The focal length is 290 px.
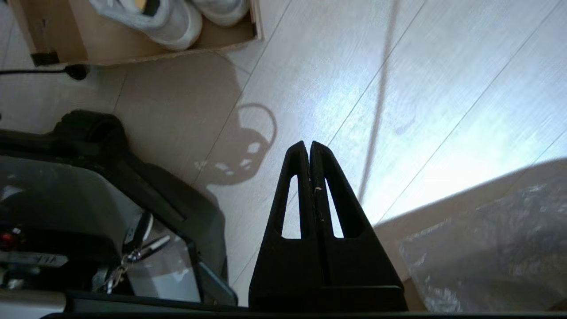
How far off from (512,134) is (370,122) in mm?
292

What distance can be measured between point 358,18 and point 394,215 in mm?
418

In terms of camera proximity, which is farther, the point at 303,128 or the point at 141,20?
the point at 303,128

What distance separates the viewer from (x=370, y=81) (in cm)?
53.8

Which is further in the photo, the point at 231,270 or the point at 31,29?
the point at 231,270

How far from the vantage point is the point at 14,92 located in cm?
55.0

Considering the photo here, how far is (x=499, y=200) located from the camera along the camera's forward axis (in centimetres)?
63.0

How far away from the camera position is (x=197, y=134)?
0.582 meters

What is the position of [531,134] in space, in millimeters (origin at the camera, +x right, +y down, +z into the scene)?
(500, -55, 571)

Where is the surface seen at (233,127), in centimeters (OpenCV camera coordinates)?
(-10.3, -6.7, 57.6)

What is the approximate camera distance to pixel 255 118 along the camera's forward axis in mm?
569

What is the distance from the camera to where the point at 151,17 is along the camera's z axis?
406 mm

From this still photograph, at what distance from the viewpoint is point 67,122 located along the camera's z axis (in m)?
0.490

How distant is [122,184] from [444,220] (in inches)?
25.66

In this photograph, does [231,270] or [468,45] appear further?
[231,270]

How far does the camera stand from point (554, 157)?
58.9cm

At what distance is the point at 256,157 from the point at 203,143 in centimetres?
11.1

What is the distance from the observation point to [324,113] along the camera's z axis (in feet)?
1.843

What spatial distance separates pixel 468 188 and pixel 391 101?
27.3cm

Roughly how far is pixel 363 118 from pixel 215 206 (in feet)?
1.209

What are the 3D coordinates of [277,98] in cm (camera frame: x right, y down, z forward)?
(-1.3, -12.0, 55.3)
